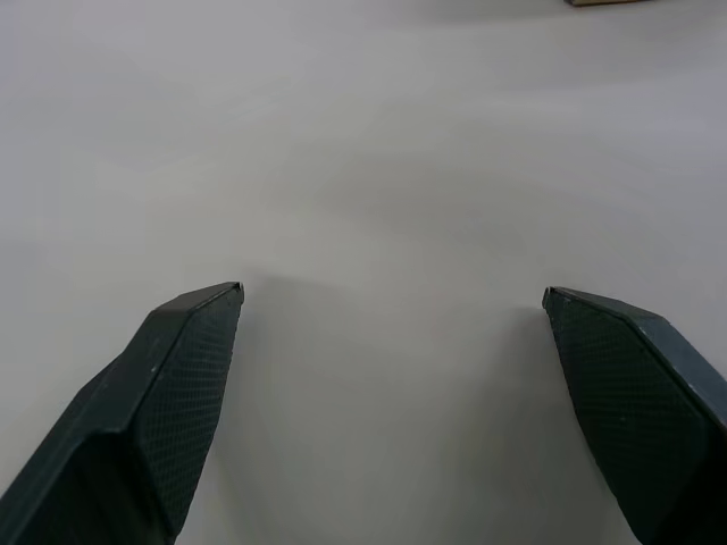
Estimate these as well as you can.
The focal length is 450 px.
Query: In this picture, how far from the camera is point (303, 318) in inches? Just the number.
Result: 4.1
Query: Who is nearer to the camera, point (621, 520) or point (518, 323)?
Result: point (621, 520)
Query: How far away from the viewer does point (249, 284) sit in inches? Just the number.
Result: 4.3
Query: Does the gap between the lens and point (228, 326) exceed 2 inches?
Result: yes
Query: Camera-to-point (578, 392) range in inches? Just the number.
Result: 3.3
Query: Find the depth of point (478, 315). (in inches) Just the number.
Result: 4.0
